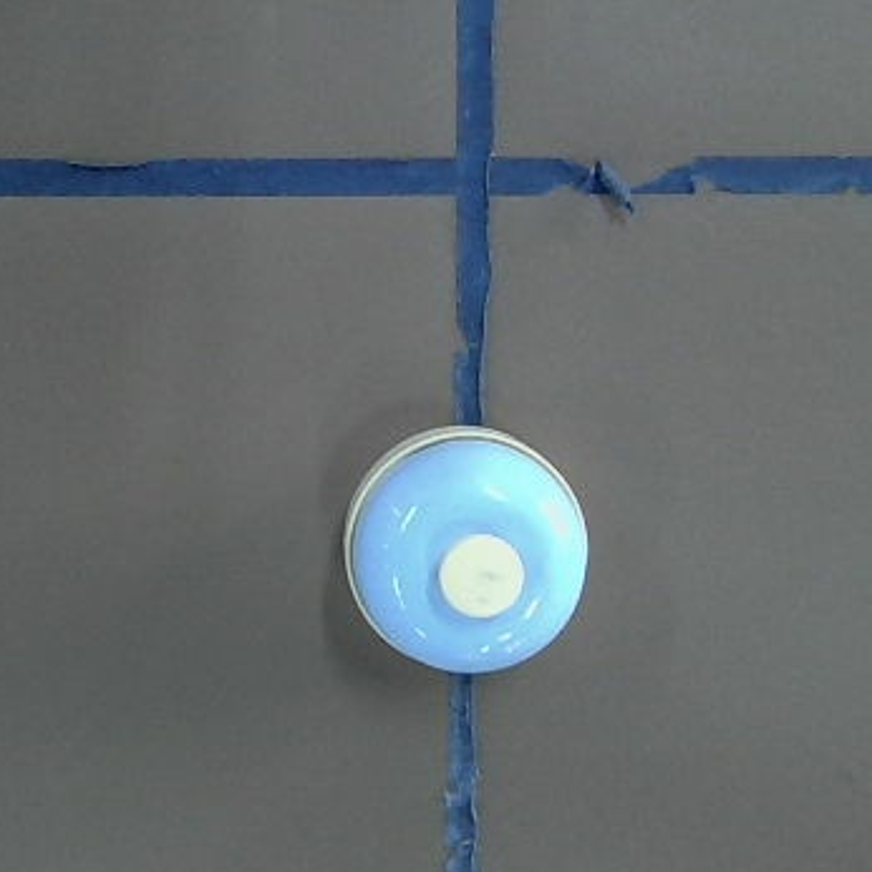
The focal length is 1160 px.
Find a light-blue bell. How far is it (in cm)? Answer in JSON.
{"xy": [467, 533], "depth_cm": 28.2}
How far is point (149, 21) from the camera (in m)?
0.312
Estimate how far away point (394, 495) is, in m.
0.294
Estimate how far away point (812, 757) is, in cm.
32.6
